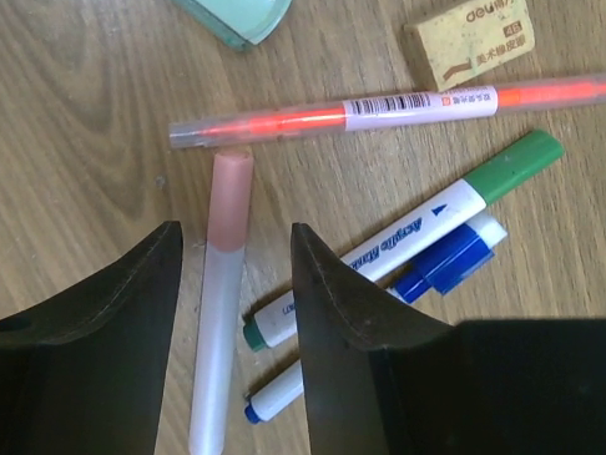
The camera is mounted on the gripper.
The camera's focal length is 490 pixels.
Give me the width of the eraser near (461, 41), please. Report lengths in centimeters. Close to 2.2 cm.
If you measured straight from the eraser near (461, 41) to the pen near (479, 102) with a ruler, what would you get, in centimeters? approx 2.1 cm
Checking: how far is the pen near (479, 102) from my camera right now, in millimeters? About 151 mm.
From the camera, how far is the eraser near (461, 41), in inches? The camera is 5.6 in from the eraser near (461, 41).
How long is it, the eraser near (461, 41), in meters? It comes to about 0.034 m.
